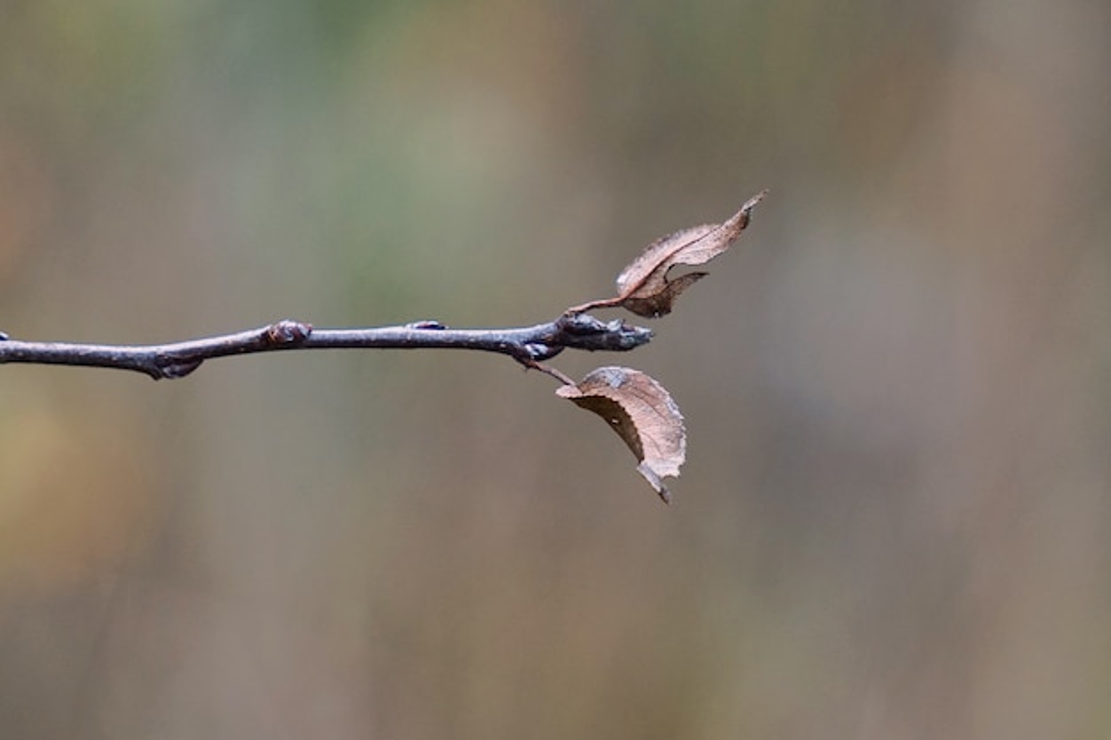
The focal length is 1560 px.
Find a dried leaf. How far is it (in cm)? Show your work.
Location: (666, 256)
Edge pixels: (568, 313), (765, 192)
Apparent span = sqrt((765 - 568)**2 + (313 - 192)**2) = 231 px
Physical span ~ 3.1 cm
Depth = focal length * physical span / apparent span = 1560 * 3.1 / 231 = 20.9 cm
